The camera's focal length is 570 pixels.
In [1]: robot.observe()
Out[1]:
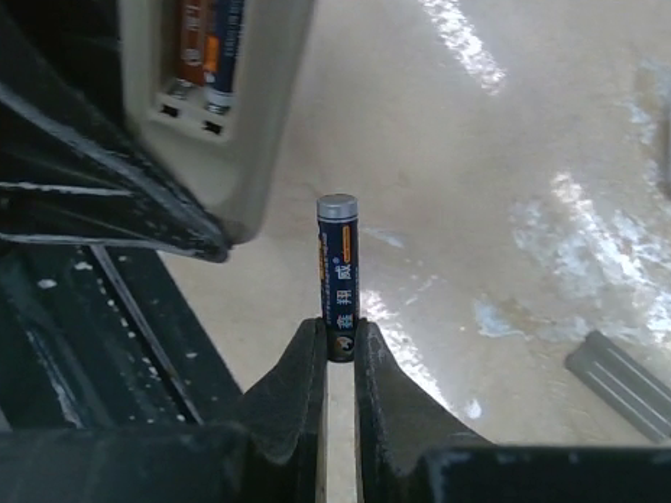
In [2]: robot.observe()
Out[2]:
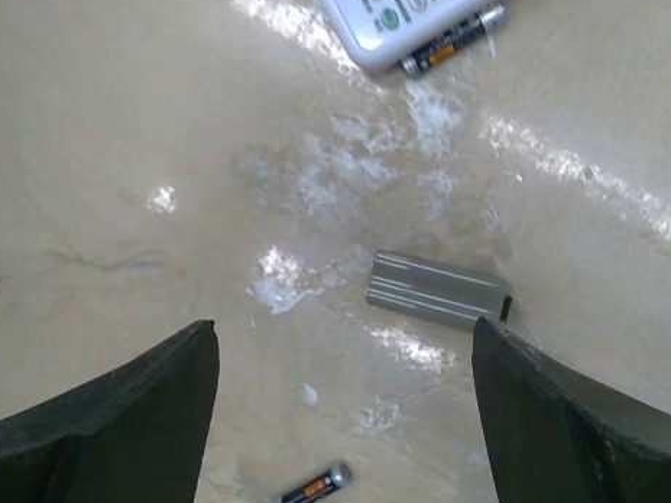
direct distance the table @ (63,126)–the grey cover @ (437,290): 193 millimetres.
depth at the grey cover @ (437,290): 236 millimetres.
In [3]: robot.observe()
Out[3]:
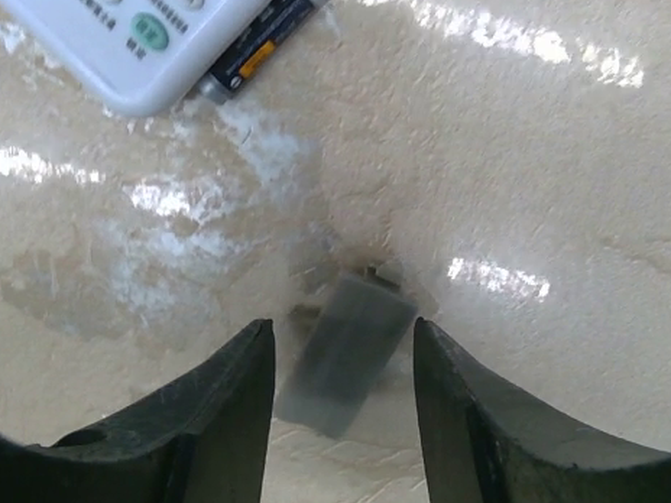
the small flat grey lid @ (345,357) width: 24 millimetres.
